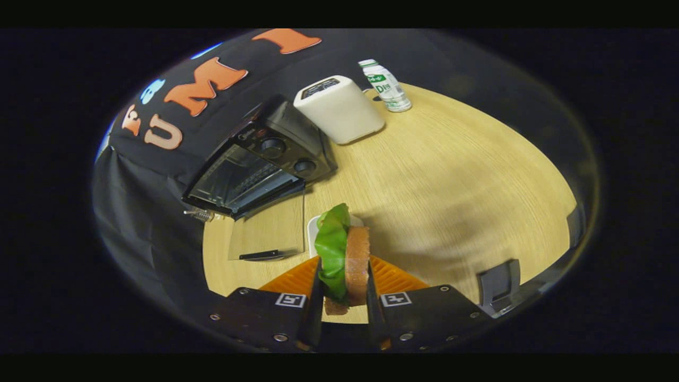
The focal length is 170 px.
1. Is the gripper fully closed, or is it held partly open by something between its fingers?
Partly open, around an object
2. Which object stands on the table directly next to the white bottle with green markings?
The white boxy appliance
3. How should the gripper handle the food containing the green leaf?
Hold it gently and keep it level so that it is neither crushed nor pulled apart.
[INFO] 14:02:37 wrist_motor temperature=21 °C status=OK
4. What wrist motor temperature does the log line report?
21 °C
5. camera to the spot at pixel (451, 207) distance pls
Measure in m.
0.199
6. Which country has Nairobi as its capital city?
Kenya
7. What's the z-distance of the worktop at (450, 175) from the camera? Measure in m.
0.213
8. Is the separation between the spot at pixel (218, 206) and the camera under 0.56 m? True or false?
true
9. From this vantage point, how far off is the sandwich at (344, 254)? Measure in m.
0.109
